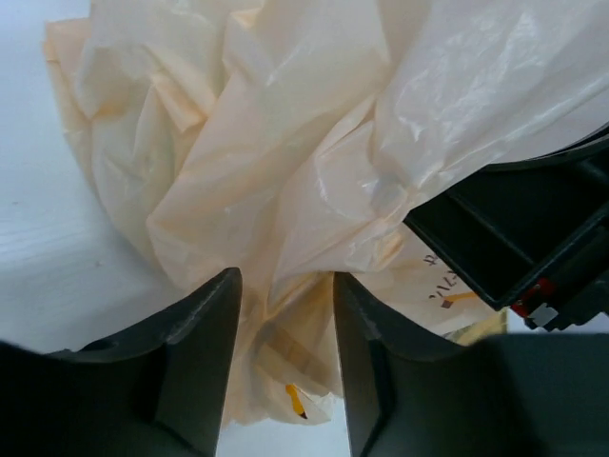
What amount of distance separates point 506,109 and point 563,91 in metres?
0.018

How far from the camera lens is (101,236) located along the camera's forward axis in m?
0.196

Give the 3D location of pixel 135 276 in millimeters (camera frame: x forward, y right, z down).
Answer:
(203, -90, 23)

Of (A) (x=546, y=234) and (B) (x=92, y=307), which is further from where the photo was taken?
(B) (x=92, y=307)

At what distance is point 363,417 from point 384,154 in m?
0.084

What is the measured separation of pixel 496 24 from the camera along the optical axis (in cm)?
11.4

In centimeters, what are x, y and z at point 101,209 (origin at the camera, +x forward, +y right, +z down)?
(19.9, -10.7, -1.3)

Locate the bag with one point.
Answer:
(286, 143)

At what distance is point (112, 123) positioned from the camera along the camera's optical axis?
18.5 centimetres

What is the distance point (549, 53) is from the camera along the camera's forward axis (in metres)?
0.115

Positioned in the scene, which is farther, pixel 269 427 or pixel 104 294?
pixel 269 427

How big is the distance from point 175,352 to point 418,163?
0.316 feet

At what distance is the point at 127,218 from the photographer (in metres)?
0.192

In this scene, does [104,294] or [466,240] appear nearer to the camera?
[466,240]

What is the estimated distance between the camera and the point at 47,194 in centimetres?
18.4

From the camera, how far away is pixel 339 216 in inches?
5.17

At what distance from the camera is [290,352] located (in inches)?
6.07

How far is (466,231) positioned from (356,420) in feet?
0.308
